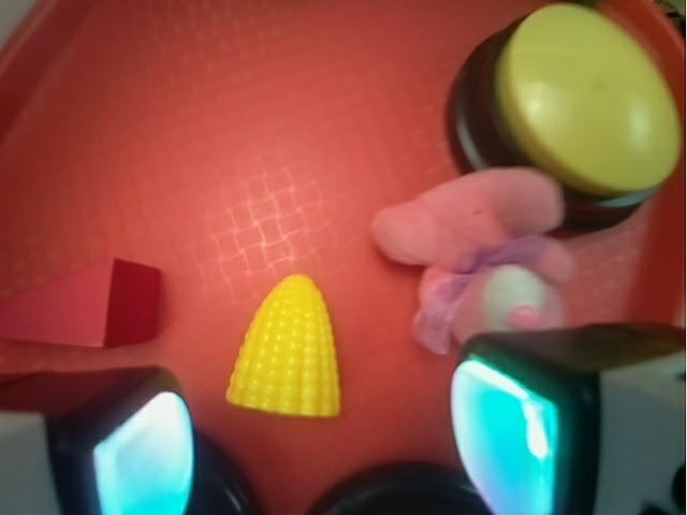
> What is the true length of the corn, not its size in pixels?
about 4.2 centimeters
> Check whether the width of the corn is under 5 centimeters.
yes
